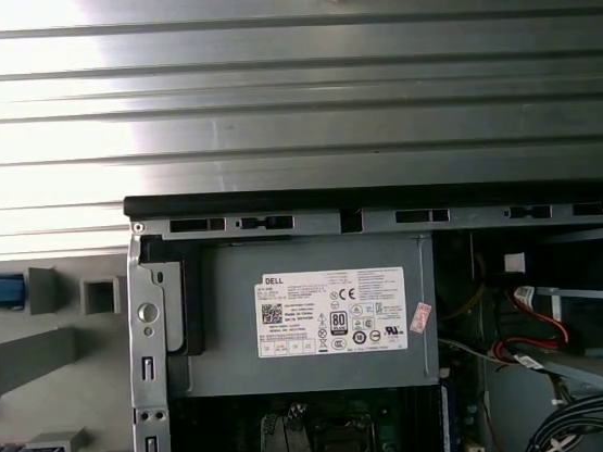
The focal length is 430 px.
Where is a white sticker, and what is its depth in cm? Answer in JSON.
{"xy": [342, 310], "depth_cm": 21.9}
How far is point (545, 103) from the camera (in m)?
0.382
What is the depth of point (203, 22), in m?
0.379
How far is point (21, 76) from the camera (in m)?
0.375
